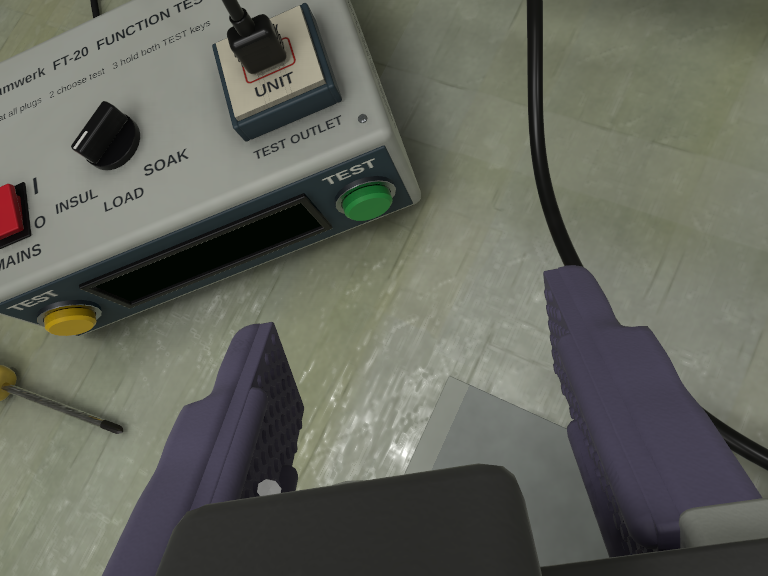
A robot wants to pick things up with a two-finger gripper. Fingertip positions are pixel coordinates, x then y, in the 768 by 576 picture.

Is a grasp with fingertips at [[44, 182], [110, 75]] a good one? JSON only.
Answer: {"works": false, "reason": "misses"}

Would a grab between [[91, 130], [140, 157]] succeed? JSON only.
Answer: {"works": true}

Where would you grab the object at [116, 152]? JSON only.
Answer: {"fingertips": [[77, 197], [141, 85]]}

